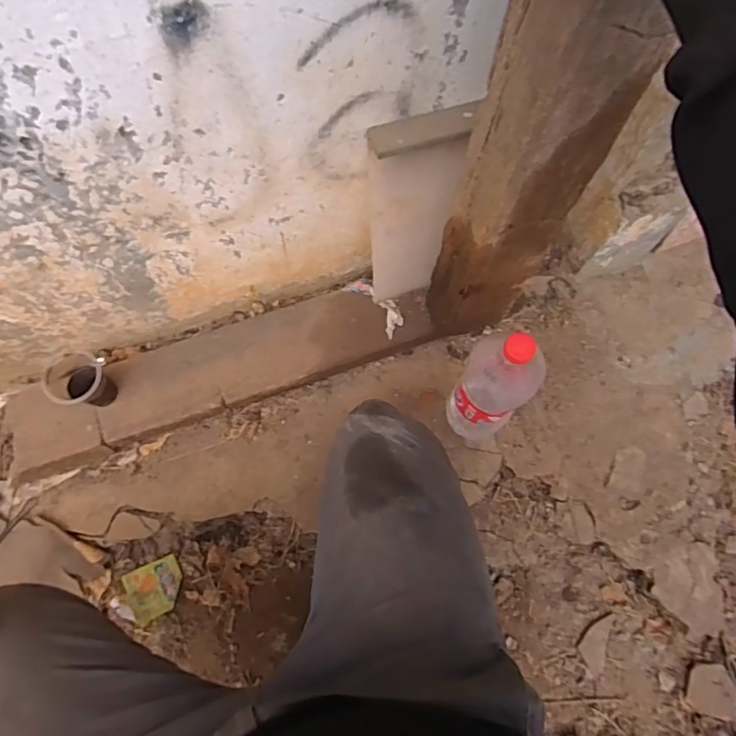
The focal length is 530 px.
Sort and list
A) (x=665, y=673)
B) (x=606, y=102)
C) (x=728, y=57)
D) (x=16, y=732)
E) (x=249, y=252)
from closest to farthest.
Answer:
1. (x=728, y=57)
2. (x=606, y=102)
3. (x=16, y=732)
4. (x=249, y=252)
5. (x=665, y=673)

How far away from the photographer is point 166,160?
20.22 inches

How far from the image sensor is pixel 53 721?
46.4 cm

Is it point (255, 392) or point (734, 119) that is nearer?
point (734, 119)

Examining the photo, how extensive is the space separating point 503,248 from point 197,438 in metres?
0.53

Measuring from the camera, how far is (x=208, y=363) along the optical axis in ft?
2.62

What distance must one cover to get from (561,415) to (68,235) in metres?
0.73

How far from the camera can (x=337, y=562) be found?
570 mm

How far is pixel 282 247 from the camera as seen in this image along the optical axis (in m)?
0.73

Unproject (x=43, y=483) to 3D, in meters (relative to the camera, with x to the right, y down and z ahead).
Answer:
(-0.482, 0.171, 0.795)

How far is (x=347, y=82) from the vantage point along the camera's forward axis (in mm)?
498

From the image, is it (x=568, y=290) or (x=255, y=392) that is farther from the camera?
(x=568, y=290)

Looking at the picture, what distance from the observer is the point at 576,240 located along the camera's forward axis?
34.93 inches

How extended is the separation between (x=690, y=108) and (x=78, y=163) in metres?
0.48

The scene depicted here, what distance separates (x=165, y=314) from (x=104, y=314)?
0.278ft

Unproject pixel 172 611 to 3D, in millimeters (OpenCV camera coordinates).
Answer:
(-293, 365, 803)

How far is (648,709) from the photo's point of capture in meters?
0.78

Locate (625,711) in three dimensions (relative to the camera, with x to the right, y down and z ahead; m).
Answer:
(0.379, 0.505, 0.785)

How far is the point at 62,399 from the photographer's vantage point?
69.1 centimetres

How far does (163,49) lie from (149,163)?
124 mm

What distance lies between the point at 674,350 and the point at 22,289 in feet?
3.23

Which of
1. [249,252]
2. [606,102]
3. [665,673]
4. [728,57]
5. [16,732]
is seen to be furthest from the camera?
[665,673]

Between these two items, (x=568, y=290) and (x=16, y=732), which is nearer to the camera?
(x=16, y=732)
